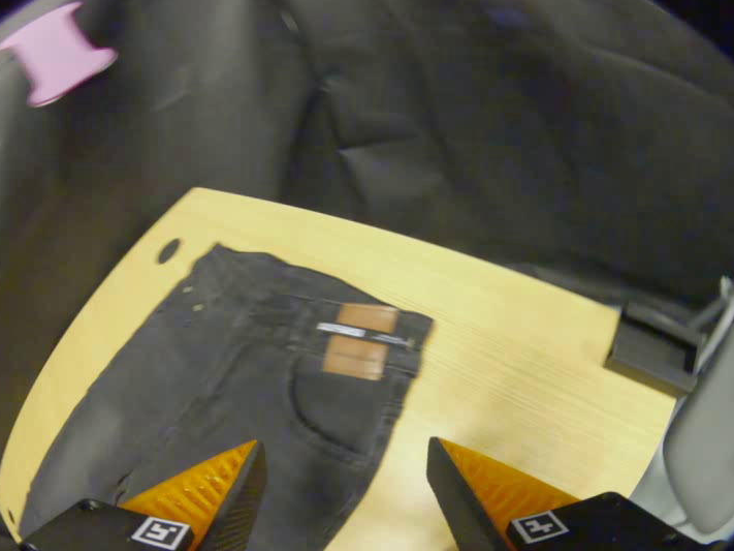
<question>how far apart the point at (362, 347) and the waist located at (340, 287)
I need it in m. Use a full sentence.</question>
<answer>The vector from the point at (362, 347) to the waist located at (340, 287) has a length of 0.069 metres.</answer>
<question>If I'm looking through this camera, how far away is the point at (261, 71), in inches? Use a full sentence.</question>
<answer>The point at (261, 71) has a depth from the camera of 21.8 inches.</answer>
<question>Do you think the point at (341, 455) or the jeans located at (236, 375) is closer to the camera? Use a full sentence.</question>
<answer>Looking at the point at (341, 455) and the jeans located at (236, 375), what sits nearer the lens is the point at (341, 455).</answer>
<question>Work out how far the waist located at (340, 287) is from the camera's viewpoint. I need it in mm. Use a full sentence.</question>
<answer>The waist located at (340, 287) is at a depth of 304 millimetres.</answer>
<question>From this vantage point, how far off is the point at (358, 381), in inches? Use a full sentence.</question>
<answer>From the viewpoint of this photo, the point at (358, 381) is 9.9 inches away.</answer>
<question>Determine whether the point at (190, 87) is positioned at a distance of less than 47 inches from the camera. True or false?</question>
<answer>True</answer>
